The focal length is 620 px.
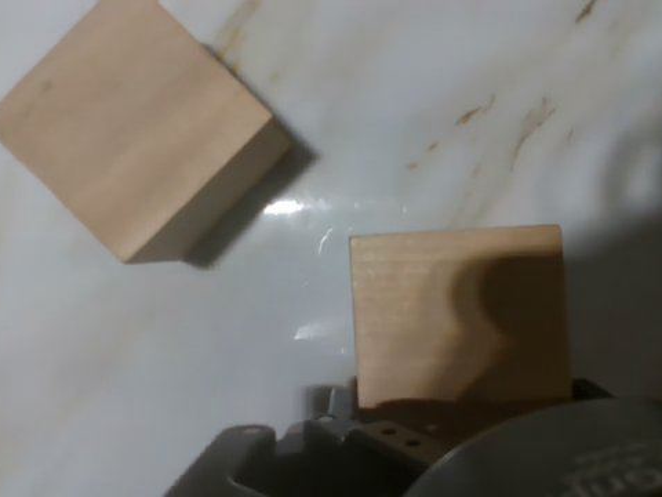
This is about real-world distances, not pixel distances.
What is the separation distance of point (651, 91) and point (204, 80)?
0.163 m

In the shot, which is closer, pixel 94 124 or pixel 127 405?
pixel 94 124

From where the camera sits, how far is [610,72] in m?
0.230

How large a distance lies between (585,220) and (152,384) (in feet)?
0.570

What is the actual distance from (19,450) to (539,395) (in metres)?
0.192

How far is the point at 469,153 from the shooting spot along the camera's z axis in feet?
0.763

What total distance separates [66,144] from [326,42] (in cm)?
10.4

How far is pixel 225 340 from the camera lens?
23.7cm

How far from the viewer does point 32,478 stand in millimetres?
239

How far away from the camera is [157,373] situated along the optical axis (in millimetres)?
238

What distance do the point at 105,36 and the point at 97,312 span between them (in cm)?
10.6

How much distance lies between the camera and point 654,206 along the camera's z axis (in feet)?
0.751

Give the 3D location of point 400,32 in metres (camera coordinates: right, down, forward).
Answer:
(0.026, -0.081, 0.234)

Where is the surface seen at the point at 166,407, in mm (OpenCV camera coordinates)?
(-62, 60, 237)

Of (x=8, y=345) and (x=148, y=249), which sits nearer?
(x=148, y=249)

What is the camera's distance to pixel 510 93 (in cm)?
23.2

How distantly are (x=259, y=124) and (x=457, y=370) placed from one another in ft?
0.286

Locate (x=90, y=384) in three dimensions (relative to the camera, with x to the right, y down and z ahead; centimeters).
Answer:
(-9.1, 5.1, 23.9)

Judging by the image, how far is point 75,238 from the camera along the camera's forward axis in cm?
24.0

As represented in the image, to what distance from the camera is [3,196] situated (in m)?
0.241

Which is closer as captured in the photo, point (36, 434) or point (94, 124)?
point (94, 124)
